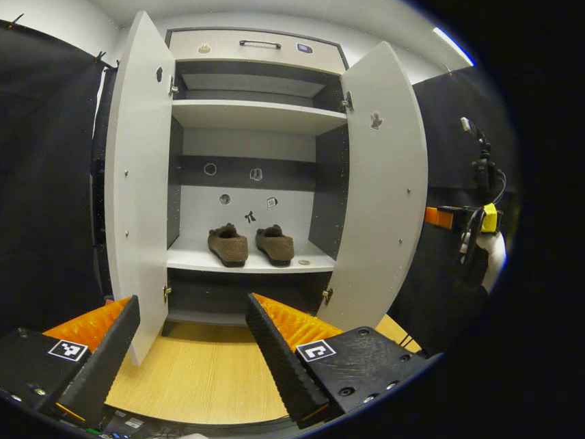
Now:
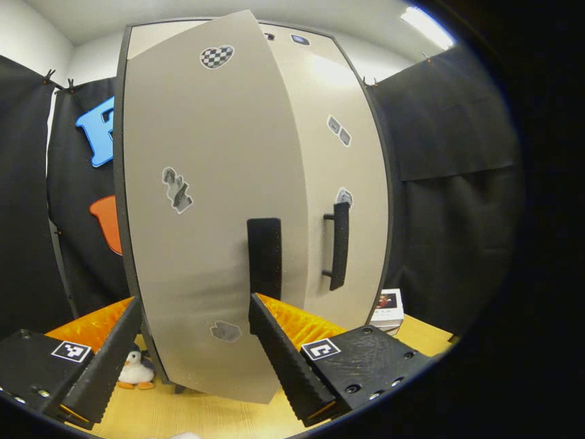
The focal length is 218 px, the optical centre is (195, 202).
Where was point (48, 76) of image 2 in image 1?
[99, 57]
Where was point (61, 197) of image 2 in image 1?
[104, 157]
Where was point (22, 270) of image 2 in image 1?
[60, 214]
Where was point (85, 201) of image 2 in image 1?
hidden
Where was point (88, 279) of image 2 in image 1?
hidden
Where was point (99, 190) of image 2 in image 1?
hidden
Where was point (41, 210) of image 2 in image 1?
[85, 167]
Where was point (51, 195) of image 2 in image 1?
[95, 156]
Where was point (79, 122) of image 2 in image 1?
hidden
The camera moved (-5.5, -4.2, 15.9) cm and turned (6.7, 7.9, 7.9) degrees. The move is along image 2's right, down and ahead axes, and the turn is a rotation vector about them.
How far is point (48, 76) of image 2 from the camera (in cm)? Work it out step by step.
Same point in image 1: (99, 57)
Lens distortion: too large to triangulate
Depth ≈ 67.8 cm
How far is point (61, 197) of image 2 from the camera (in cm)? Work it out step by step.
Same point in image 1: (104, 157)
Lens distortion: too large to triangulate
Depth ≈ 81.6 cm
